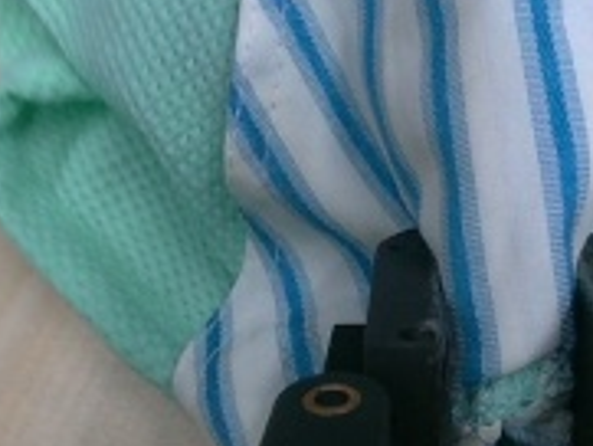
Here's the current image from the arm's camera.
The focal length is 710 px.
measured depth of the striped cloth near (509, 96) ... 8 cm
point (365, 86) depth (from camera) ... 10 cm
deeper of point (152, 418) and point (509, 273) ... point (152, 418)
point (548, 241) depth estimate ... 8 cm
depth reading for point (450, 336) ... 9 cm
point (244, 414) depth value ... 10 cm
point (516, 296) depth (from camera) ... 8 cm
